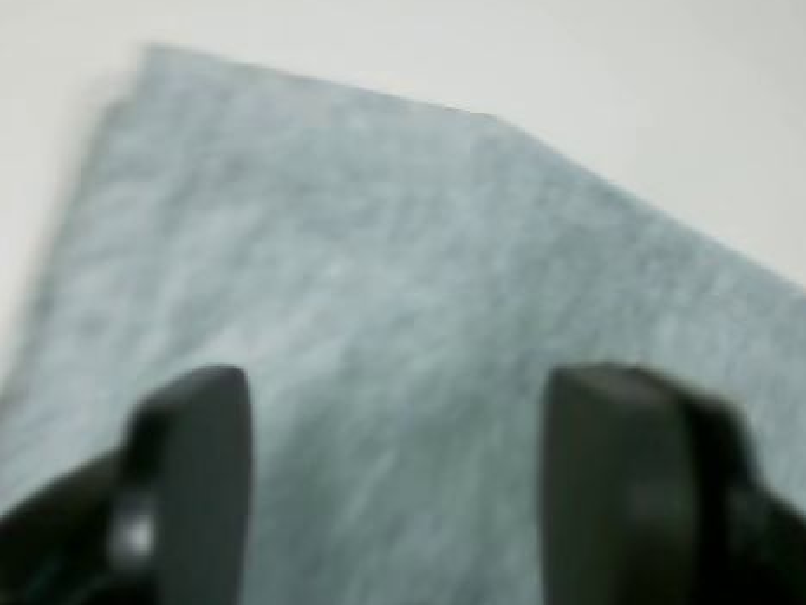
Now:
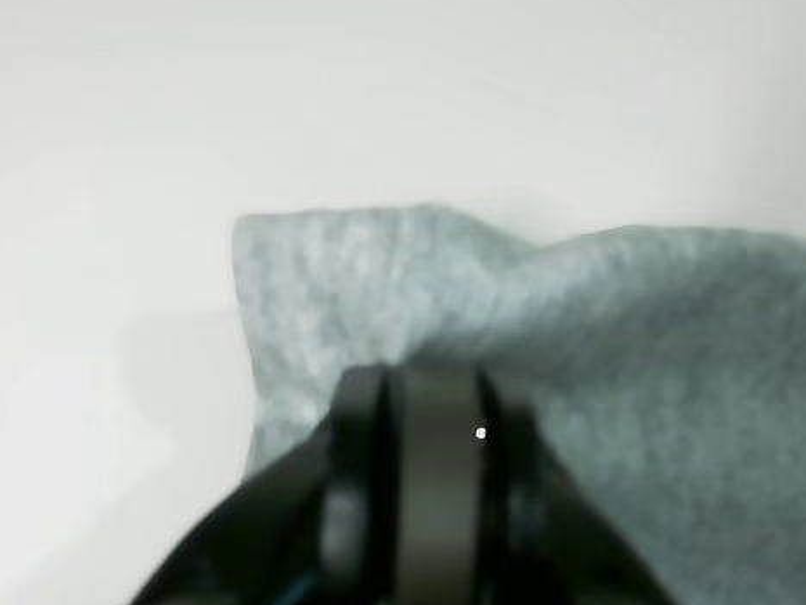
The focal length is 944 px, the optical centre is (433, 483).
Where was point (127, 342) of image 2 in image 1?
out of view
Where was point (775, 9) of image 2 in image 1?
out of view
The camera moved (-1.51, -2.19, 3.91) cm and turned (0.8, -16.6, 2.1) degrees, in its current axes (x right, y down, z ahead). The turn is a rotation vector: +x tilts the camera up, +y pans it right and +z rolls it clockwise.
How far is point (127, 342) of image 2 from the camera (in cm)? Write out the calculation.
Match in image 1: out of view, so can't triangulate
Depth by eye ≈ 15.6 cm
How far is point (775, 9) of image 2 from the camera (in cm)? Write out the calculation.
Match in image 1: out of view, so can't triangulate
Depth by eye ≈ 18.3 cm
